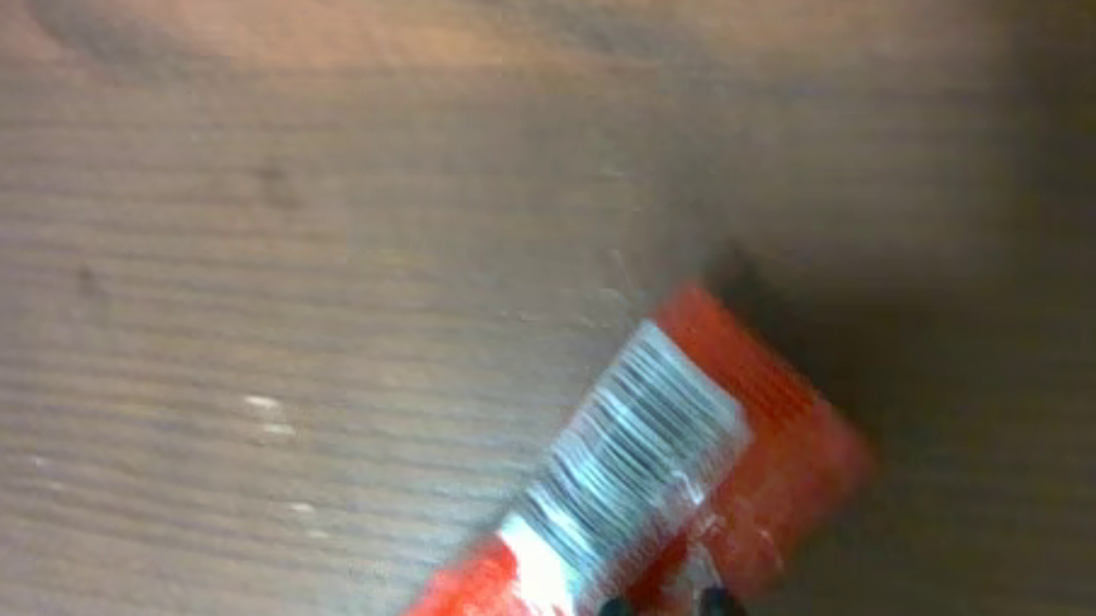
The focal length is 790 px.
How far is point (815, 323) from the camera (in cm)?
10.6
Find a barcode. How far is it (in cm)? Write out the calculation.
Pixel: (653, 435)
Endpoints: (554, 550), (703, 375)
Size in pixels = sqrt((703 - 554)^2 + (550 - 375)^2) = 230 px
Real size: about 3.2 cm
Depth = focal length * real size / size in pixels = 790 * 3.2 / 230 = 11.0 cm
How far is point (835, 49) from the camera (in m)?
0.106
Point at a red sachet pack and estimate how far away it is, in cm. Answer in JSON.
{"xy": [701, 462], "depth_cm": 10.2}
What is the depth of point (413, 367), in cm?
11.7
